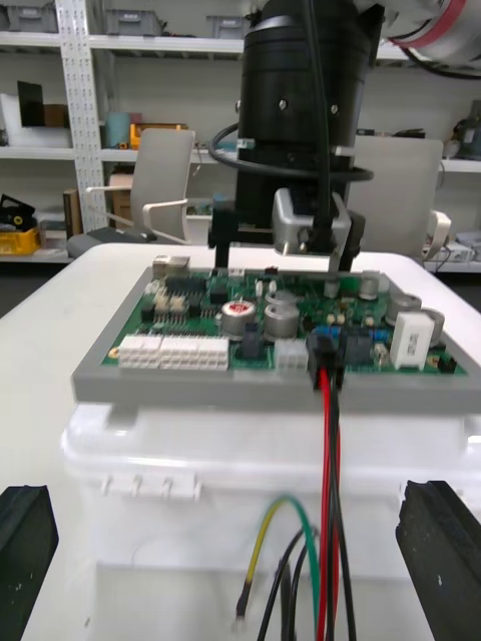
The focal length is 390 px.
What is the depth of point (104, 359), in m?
0.196
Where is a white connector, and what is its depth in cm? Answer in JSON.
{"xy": [172, 353], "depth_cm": 18.6}
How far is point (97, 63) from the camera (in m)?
2.346
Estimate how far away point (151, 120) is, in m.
2.632
